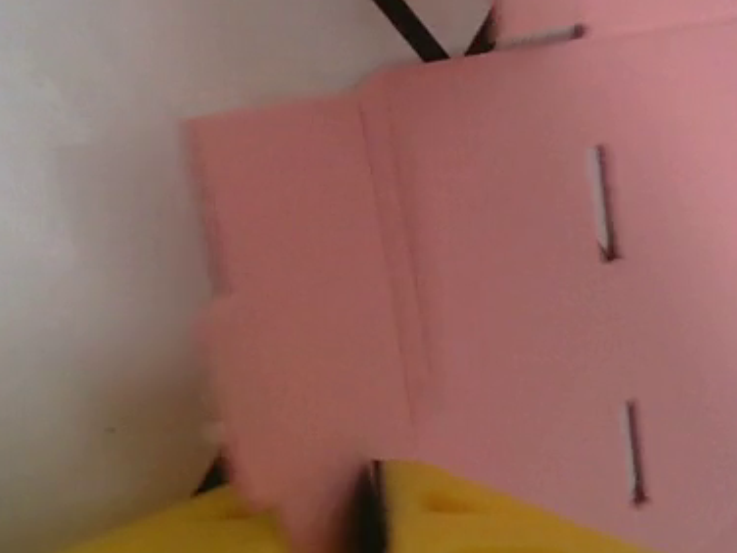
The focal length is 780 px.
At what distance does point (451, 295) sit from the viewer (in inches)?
4.17

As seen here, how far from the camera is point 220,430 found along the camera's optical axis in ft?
0.302

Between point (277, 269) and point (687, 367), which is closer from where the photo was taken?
point (277, 269)

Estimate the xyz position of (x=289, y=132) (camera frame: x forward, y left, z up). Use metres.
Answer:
(0.092, 0.010, 0.017)

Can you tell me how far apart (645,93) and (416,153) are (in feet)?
0.167

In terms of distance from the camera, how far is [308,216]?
91mm

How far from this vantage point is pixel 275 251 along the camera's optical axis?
3.48 inches

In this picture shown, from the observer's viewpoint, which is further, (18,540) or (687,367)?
(687,367)

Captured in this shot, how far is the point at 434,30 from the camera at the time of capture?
0.354 feet

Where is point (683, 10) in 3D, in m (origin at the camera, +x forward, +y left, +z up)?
(0.135, -0.055, 0.046)

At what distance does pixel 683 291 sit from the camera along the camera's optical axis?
0.455 ft

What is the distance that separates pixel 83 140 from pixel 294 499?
45mm

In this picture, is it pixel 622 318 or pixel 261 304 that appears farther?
pixel 622 318

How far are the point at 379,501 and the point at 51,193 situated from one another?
2.04 inches

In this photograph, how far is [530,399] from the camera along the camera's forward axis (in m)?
0.116

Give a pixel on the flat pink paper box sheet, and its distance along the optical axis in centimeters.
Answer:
(639,236), 13.0 centimeters

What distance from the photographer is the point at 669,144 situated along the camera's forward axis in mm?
134

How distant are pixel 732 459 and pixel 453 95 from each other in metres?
0.094
